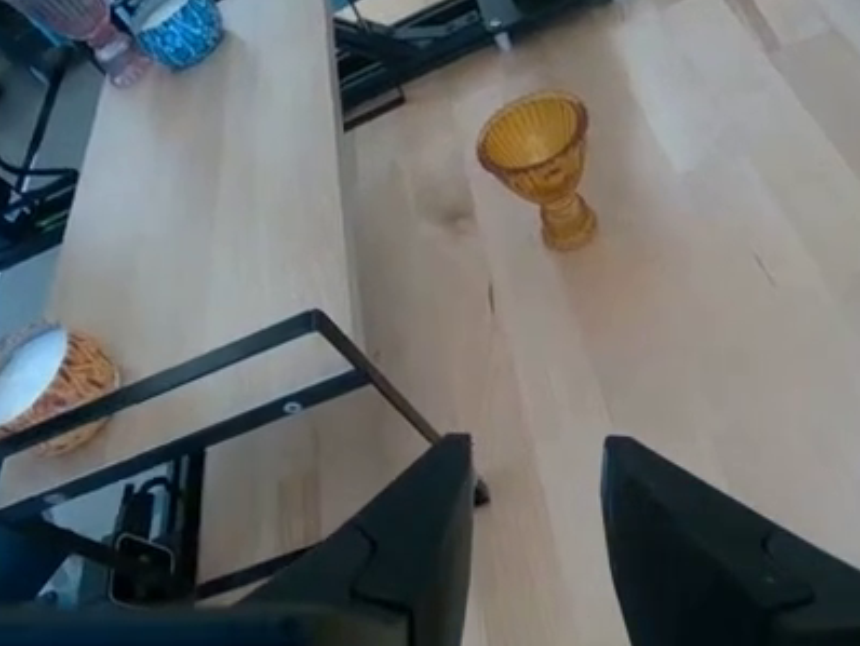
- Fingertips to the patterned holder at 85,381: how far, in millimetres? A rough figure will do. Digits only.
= 280
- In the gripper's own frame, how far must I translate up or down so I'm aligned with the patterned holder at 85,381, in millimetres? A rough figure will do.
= down 70
